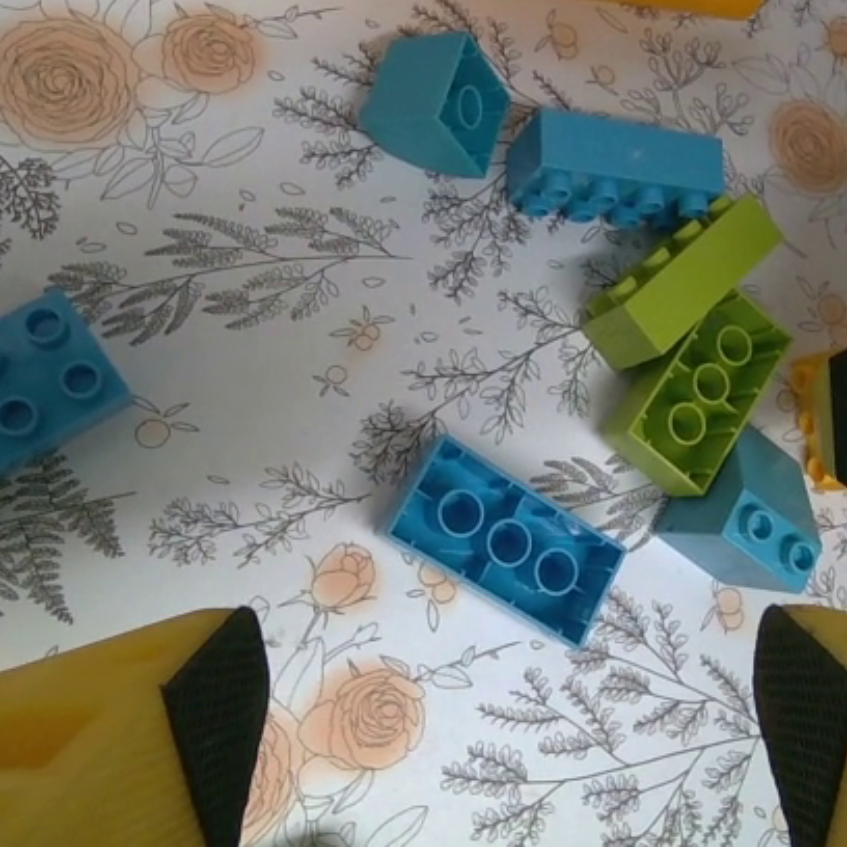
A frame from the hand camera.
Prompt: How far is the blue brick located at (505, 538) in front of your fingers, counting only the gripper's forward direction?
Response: About 113 mm

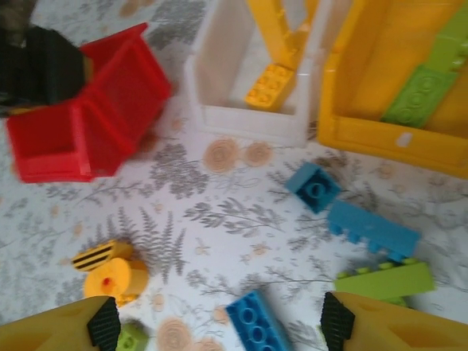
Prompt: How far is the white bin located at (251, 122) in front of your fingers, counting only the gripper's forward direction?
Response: About 219 mm

